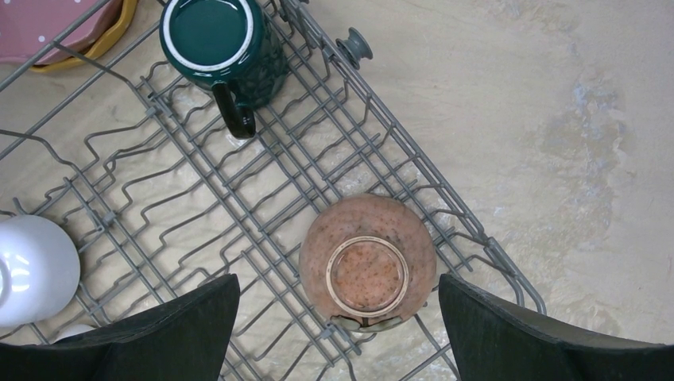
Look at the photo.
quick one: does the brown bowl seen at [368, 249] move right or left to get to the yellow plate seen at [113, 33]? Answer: Left.
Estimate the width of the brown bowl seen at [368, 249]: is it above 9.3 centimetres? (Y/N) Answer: Y.
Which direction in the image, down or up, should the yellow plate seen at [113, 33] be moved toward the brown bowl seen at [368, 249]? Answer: Down.
